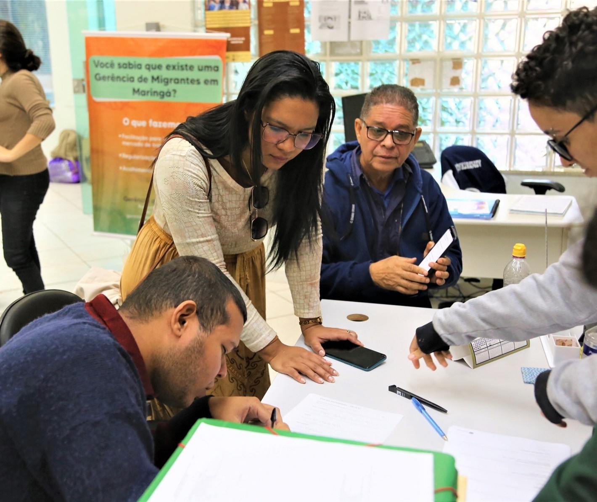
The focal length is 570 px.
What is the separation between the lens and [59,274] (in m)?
4.09

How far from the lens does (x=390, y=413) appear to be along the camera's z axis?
124 centimetres

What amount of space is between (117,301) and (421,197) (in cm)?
113

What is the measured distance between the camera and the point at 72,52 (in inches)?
175

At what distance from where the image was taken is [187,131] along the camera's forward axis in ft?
4.91

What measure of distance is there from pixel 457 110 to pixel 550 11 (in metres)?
0.81

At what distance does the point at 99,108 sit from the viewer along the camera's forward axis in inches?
141

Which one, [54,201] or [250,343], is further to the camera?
[54,201]

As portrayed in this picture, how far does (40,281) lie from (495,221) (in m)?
2.62

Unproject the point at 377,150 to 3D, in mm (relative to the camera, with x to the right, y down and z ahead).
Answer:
(284, -363, 2037)

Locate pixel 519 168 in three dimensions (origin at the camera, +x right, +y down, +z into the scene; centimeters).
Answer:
(155, -58, 397)

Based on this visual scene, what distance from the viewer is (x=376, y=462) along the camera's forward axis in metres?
0.78

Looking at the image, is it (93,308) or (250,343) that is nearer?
(93,308)

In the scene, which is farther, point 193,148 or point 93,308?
point 193,148

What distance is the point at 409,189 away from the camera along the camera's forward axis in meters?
2.12

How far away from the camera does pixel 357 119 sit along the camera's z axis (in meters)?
2.12

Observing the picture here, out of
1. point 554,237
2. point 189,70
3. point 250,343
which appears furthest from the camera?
point 189,70

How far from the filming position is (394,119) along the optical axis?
79.5 inches

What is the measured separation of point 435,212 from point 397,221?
0.16 metres

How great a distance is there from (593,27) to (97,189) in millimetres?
3377

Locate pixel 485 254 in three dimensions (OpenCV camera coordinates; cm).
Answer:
(100, 2, 303)

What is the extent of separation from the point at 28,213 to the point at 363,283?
87.8 inches

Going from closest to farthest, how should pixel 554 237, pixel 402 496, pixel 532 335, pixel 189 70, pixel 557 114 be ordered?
1. pixel 402 496
2. pixel 557 114
3. pixel 532 335
4. pixel 554 237
5. pixel 189 70
